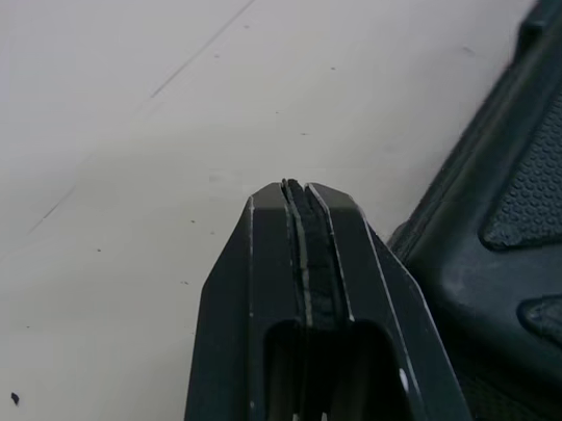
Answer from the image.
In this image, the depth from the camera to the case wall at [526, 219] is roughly 0.078 meters.
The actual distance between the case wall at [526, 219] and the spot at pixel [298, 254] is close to 0.046 meters.
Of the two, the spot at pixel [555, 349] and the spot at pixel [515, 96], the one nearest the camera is the spot at pixel [555, 349].
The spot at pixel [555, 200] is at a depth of 0.080 meters.
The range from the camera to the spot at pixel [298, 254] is 0.065 meters.
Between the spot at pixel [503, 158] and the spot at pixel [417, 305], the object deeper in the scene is the spot at pixel [503, 158].
